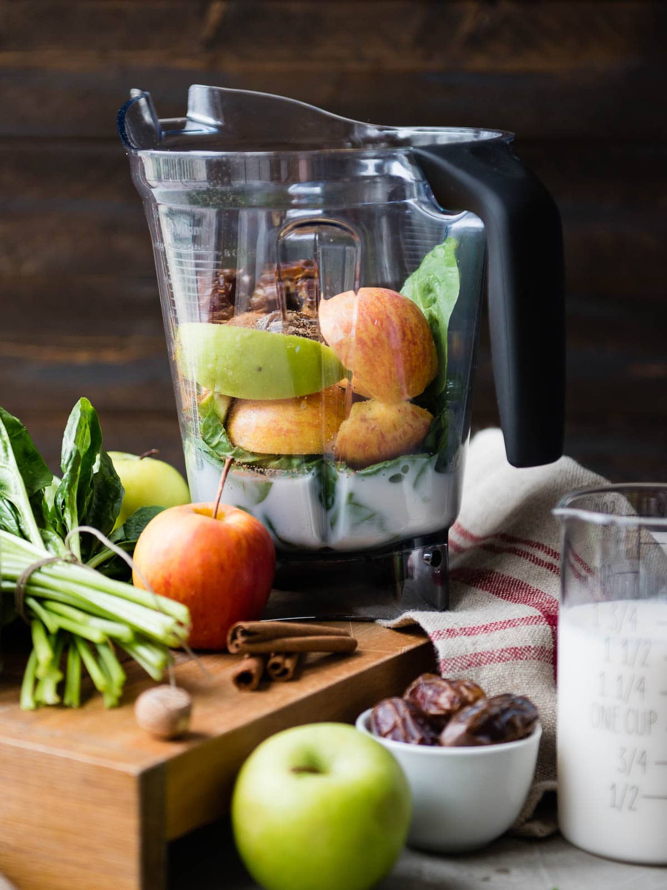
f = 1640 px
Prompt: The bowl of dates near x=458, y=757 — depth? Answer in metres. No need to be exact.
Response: 0.65m.

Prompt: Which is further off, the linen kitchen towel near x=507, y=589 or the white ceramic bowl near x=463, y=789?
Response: The linen kitchen towel.

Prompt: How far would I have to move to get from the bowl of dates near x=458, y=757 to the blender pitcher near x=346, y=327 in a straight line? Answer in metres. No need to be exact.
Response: 0.22m.

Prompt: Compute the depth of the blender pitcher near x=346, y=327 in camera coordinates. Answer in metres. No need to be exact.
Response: 0.77m.

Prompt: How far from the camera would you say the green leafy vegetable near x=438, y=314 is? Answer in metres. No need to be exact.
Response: 0.79m.

